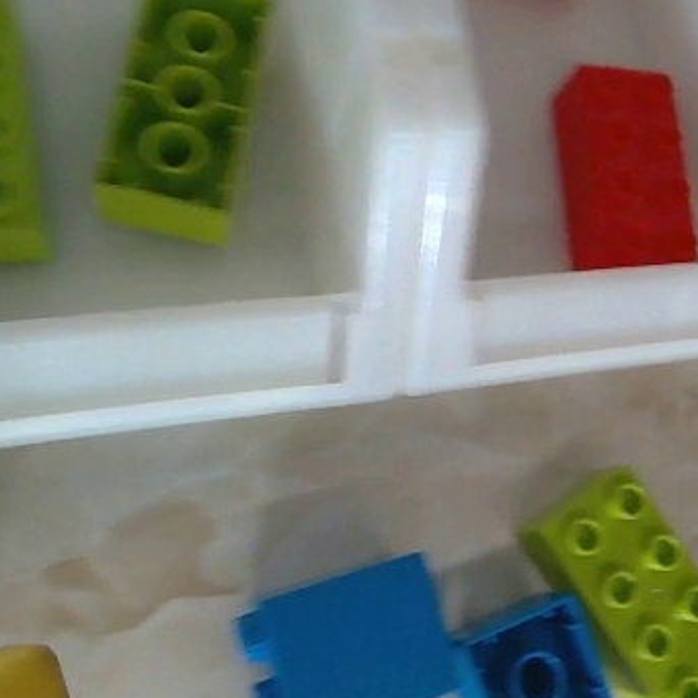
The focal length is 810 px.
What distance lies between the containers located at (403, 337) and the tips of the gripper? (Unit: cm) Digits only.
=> 9.8
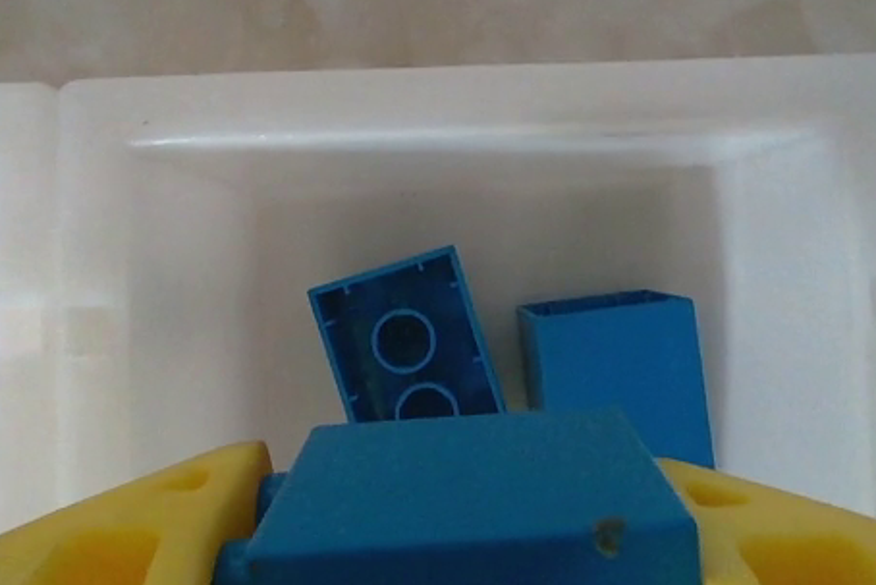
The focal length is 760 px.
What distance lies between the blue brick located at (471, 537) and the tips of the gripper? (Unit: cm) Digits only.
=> 3.1
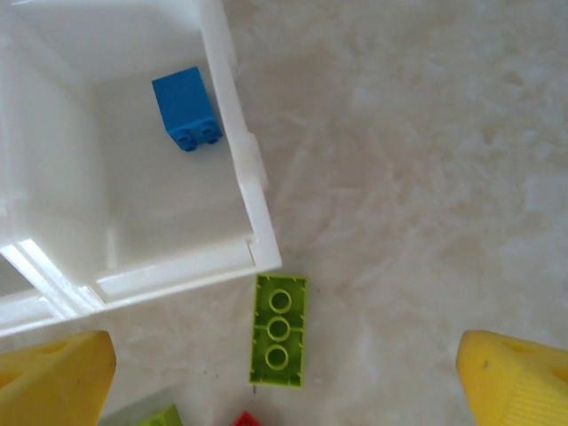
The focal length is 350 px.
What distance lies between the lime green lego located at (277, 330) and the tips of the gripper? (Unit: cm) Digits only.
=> 12.0
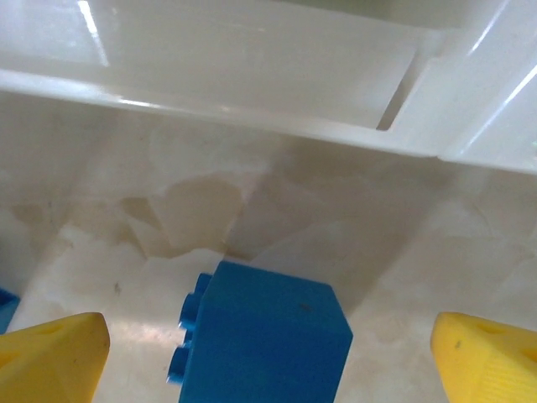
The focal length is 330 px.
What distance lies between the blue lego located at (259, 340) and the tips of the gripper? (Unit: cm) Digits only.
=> 1.3
